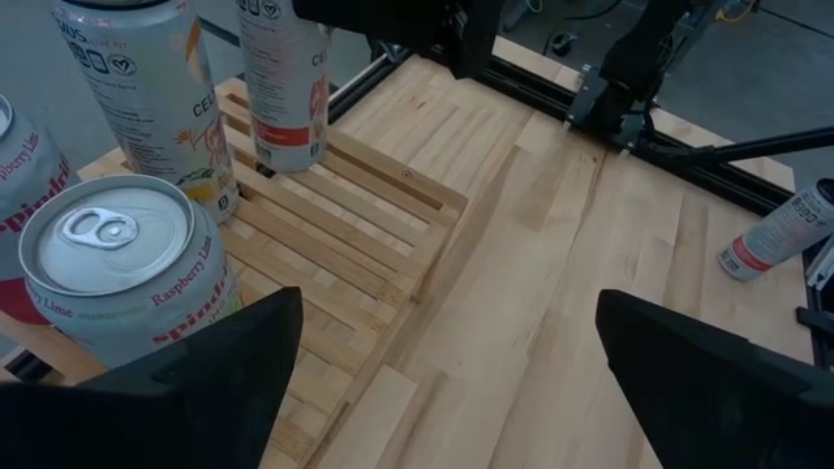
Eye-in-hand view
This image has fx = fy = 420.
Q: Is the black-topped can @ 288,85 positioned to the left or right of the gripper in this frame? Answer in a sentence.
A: To reach the black-topped can @ 288,85, the hand has to go left.
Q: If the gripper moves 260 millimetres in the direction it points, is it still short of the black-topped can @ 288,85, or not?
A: no
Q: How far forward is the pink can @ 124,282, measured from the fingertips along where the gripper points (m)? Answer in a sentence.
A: The approach depth from the fingertips to the pink can @ 124,282 is about 0.033 metres.
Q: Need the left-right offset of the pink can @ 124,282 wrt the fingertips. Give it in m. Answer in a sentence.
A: The off-center distance of the pink can @ 124,282 from the gripper centerline is 0.112 metres left.
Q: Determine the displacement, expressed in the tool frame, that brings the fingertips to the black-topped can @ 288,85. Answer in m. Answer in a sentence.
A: The fingertips will meet the black-topped can @ 288,85 after a gripper-frame move of 0.096 metres left, 0.056 metres up and 0.195 metres forward.
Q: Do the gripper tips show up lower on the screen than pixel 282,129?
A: Yes.
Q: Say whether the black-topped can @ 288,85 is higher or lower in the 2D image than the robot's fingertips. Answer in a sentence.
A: In the 2D image, the black-topped can @ 288,85 appears higher than the robot's fingertips.
